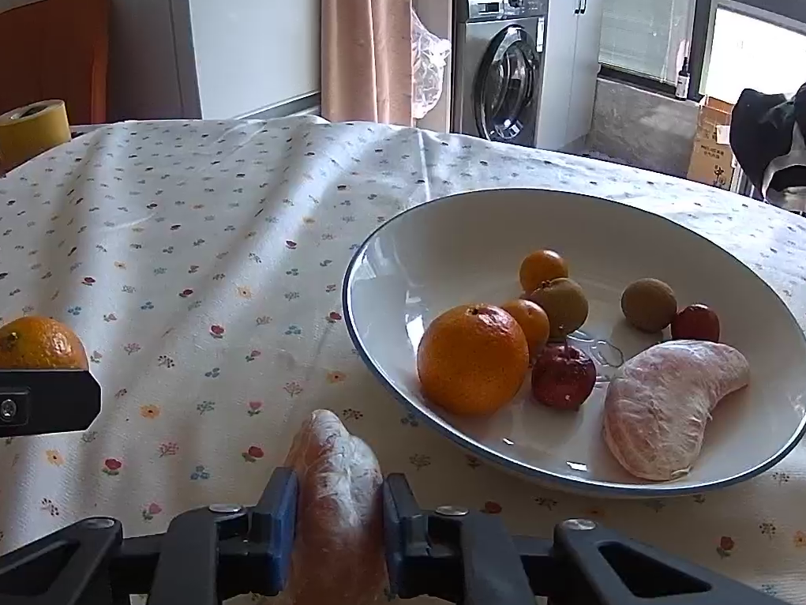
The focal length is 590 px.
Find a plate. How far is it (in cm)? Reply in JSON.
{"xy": [455, 249], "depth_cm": 29.0}
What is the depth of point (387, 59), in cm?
122.4
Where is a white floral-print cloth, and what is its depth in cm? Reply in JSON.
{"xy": [193, 249], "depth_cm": 34.2}
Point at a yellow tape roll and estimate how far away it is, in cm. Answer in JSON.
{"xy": [35, 128], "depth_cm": 48.9}
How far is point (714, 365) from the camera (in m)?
0.21
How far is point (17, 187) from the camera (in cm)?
43.2
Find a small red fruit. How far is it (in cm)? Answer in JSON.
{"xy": [561, 370], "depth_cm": 21.5}
